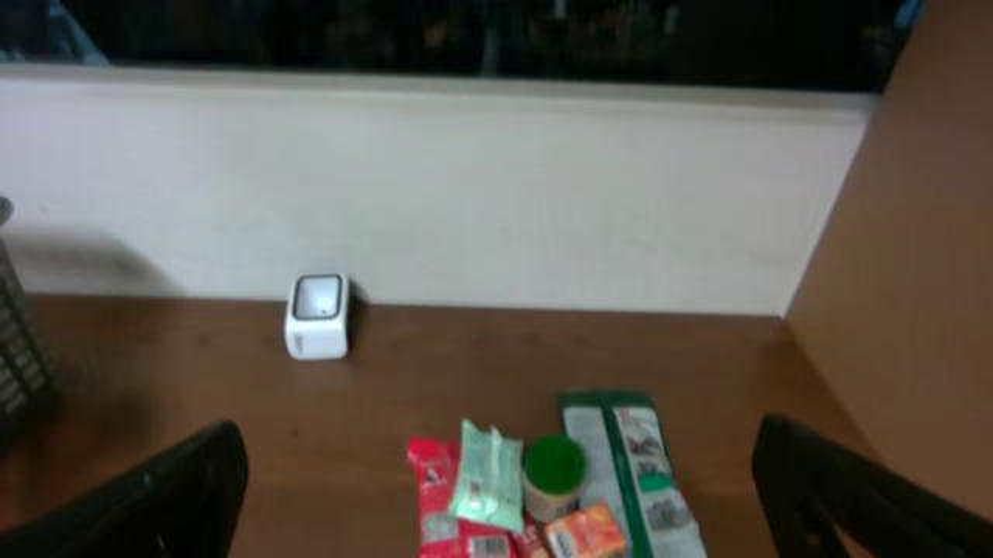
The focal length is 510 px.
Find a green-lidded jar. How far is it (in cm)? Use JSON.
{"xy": [553, 458], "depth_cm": 56.0}
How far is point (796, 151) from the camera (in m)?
0.710
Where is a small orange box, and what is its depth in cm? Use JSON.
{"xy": [584, 533], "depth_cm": 53.8}
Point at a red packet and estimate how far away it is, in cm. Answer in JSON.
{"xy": [442, 527], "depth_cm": 54.2}
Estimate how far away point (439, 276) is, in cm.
85.1
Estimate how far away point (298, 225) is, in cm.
79.3
